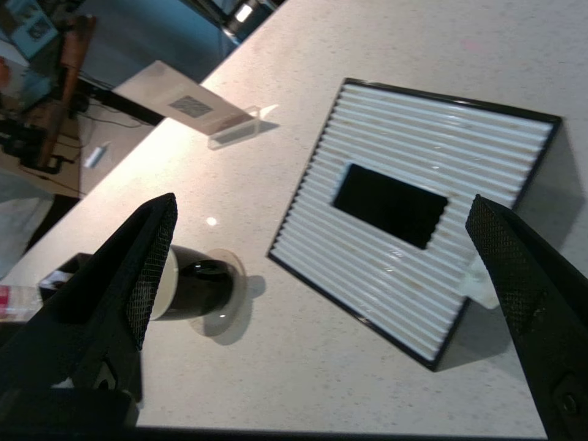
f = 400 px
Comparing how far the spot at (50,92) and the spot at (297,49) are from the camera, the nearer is the spot at (297,49).
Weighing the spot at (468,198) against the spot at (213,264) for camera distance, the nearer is the spot at (468,198).
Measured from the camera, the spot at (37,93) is 1337 mm away.
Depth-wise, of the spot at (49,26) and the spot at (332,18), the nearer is the spot at (332,18).
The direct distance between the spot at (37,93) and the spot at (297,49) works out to 1210 mm.
